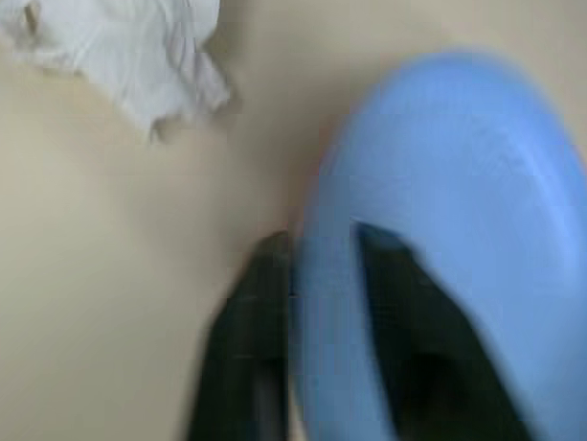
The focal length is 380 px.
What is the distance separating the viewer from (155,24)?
11.3 cm

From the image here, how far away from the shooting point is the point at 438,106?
0.154 m

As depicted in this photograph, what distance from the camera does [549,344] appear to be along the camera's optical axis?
186mm

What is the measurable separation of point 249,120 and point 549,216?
0.160m

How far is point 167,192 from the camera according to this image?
0.421ft

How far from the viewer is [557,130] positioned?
0.626ft

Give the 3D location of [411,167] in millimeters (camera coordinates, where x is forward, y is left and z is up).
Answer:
(152, -47, 21)

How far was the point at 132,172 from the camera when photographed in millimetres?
126

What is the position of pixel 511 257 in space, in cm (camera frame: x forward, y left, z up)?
(18.5, -10.6, -1.8)

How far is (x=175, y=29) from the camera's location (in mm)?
116

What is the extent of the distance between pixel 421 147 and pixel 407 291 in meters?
0.098

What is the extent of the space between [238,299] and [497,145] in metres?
0.158

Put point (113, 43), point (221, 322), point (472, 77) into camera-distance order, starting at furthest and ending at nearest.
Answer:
1. point (472, 77)
2. point (113, 43)
3. point (221, 322)

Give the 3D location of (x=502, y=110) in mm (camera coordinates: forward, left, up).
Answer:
(171, -94, 49)

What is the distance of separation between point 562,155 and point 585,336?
0.297 feet

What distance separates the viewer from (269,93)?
15.0 cm

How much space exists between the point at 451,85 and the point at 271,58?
0.242 ft

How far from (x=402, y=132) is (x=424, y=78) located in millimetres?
22

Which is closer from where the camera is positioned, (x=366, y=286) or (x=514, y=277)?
(x=366, y=286)

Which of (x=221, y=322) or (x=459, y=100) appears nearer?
(x=221, y=322)

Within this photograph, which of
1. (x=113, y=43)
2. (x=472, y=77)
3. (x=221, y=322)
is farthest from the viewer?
(x=472, y=77)

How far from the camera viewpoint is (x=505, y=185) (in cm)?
18.4

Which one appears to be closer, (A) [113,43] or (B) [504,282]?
(A) [113,43]
